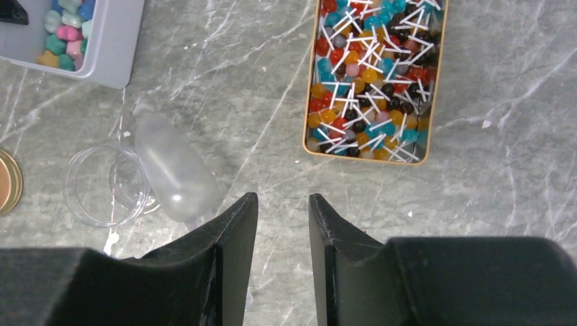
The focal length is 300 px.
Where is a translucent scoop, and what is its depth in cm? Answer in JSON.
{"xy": [179, 176], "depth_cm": 31.8}
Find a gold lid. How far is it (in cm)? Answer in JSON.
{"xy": [11, 174], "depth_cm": 35.0}
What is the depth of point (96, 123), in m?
0.346
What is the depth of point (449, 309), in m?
0.029
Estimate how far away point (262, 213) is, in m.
0.332
